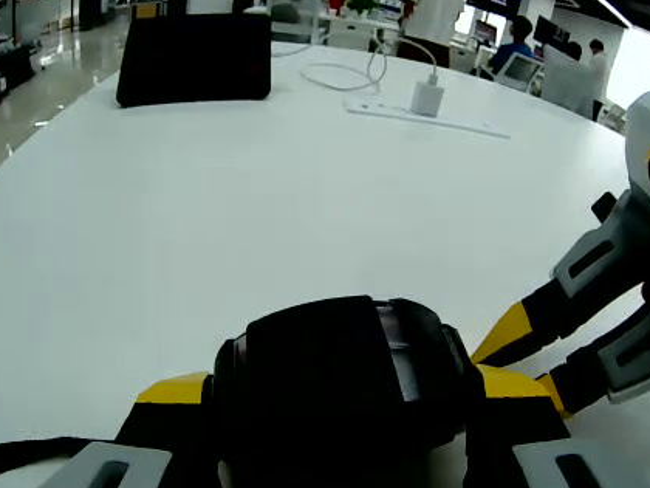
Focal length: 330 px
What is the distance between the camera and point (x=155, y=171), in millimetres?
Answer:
267 mm.
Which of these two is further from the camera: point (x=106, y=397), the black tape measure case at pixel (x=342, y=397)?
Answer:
Farther: point (x=106, y=397)
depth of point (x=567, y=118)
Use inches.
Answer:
Looks like 33.7 in.
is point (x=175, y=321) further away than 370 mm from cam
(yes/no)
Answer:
No
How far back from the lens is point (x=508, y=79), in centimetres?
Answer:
Roughly 225.1 cm from the viewpoint.
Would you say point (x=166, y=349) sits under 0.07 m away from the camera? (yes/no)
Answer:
No
